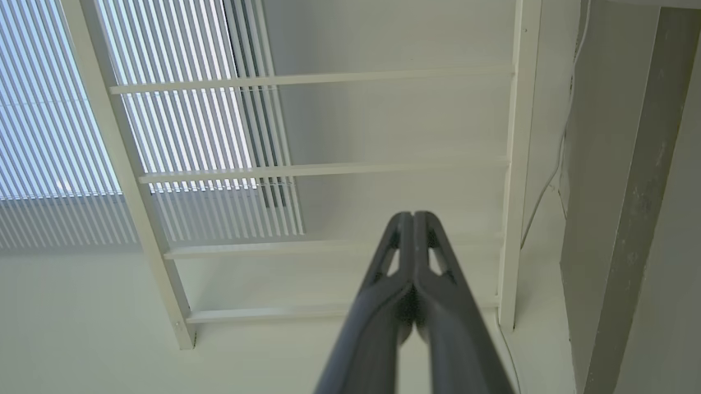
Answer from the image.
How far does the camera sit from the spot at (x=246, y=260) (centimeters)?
Around 116.2 cm.
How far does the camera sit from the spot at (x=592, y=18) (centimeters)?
Around 76.5 cm.
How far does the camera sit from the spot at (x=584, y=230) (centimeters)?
Around 86.7 cm.
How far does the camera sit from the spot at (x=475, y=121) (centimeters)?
Around 102.2 cm.
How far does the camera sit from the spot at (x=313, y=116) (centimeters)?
Around 106.4 cm.
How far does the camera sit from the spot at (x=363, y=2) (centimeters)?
Around 92.1 cm.
